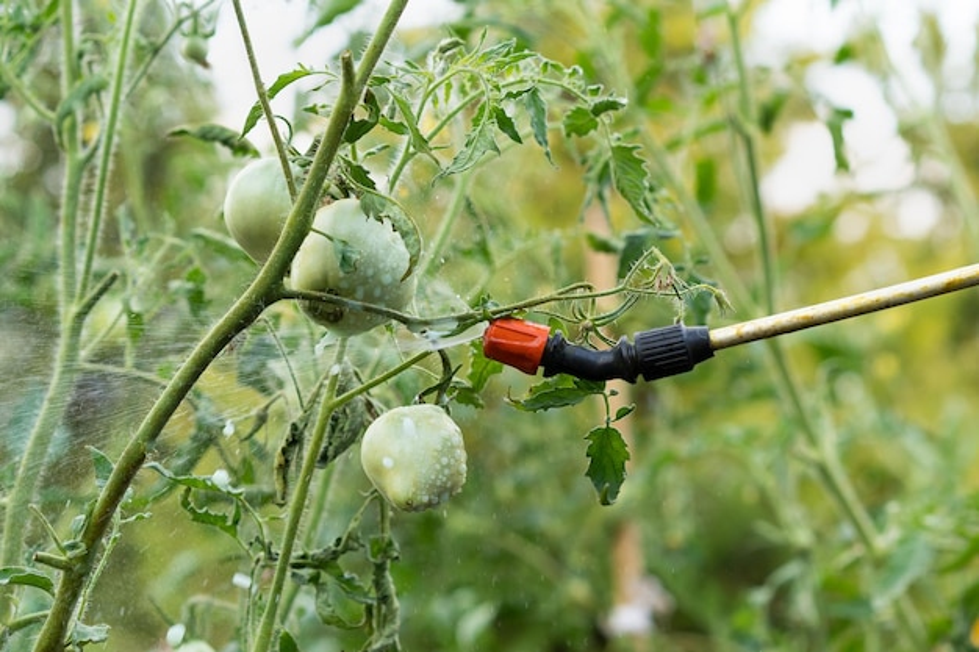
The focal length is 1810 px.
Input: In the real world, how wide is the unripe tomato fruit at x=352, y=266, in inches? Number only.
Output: 2.5
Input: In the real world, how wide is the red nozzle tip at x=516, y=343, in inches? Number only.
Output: 0.9
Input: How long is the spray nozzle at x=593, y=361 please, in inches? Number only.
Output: 4.4
